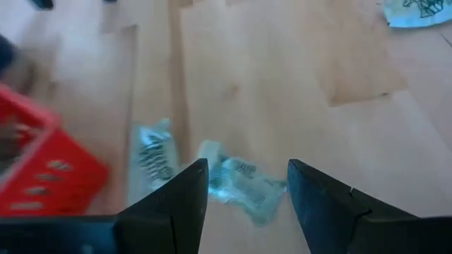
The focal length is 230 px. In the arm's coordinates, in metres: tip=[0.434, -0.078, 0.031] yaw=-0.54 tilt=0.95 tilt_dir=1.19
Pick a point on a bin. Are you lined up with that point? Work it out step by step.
Bin: pixel (42, 176)
Spot straight below the gripper: (252, 177)
Error right in the image: about -0.091 m
Error up in the image: about -0.006 m
Image right, in the arm's axes = (cos(yaw), sin(yaw)) = (cos(-0.54), sin(-0.54)) = (0.858, -0.514)
Image up, in the arm's axes = (-sin(yaw), cos(yaw)) = (0.514, 0.858)
Move = error right * image right + error up * image up = -0.091 * (0.858, -0.514) + (-0.006) * (0.514, 0.858) = (-0.081, 0.042) m
Goal = tip + move = (0.434, -0.078) + (-0.081, 0.042) = (0.353, -0.036) m
Length of the move = sqrt((-0.081)^2 + 0.042^2) = 0.091 m
Lined up (within 0.02 m)? 0.091 >= 0.02, so no
